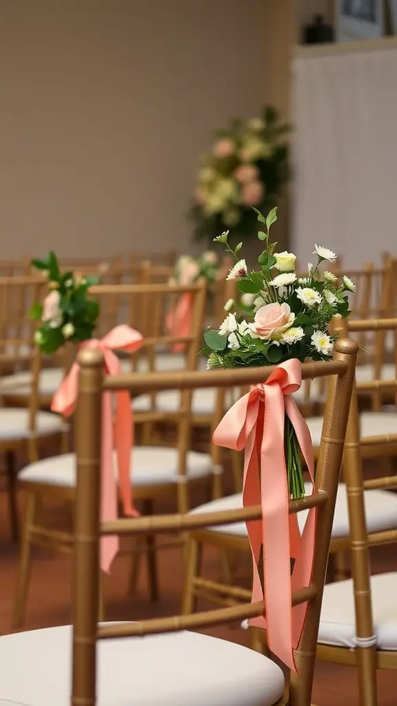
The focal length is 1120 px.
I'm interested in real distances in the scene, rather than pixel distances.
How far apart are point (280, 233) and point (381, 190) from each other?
1477 mm

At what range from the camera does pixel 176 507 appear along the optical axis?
468 centimetres

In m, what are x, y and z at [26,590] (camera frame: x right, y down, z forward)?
(-0.49, 0.67, 3.18)

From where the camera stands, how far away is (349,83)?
7020 millimetres

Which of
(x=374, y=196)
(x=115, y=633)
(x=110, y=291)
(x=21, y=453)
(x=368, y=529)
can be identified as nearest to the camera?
(x=115, y=633)

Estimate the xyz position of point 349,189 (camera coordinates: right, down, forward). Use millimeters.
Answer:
(951, -1029, 7070)

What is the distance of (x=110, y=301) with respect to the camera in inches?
221

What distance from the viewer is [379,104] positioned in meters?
6.89

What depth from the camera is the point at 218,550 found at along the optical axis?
3.81 meters

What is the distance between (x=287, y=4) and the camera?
7945mm

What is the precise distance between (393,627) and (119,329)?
1.06 metres

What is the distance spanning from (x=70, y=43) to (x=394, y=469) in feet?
14.7

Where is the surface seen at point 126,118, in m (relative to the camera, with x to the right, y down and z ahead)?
(-0.49, -1.60, 7.65)

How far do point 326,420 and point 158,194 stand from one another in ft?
21.7

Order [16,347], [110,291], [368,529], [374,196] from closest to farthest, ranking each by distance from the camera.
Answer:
1. [368,529]
2. [110,291]
3. [16,347]
4. [374,196]

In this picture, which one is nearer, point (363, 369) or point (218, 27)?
point (363, 369)

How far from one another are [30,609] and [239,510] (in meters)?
2.23

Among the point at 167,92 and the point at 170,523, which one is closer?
the point at 170,523

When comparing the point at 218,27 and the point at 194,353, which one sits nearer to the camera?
the point at 194,353

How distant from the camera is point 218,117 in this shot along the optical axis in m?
8.07

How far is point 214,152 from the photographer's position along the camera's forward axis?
24.8 ft

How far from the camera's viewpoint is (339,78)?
7066mm

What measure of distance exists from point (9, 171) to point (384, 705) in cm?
521
